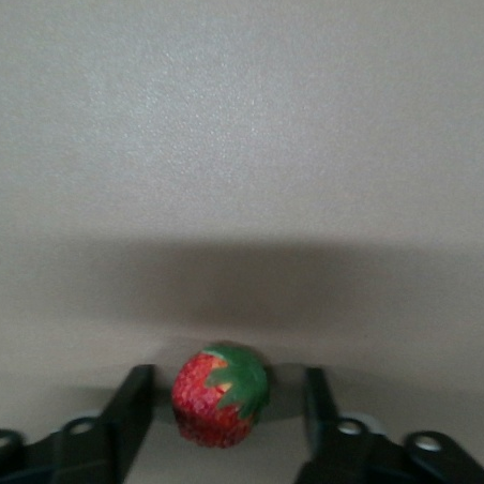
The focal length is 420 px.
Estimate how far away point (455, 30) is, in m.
0.14
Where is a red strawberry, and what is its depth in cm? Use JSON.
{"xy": [220, 393], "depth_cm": 13.1}
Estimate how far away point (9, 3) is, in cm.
13.9
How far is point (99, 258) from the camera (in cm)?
14.8
